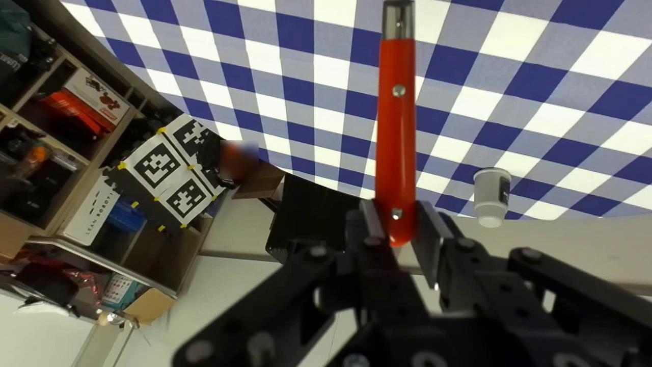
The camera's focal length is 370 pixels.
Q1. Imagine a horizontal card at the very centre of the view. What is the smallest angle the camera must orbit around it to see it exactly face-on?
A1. About 62°.

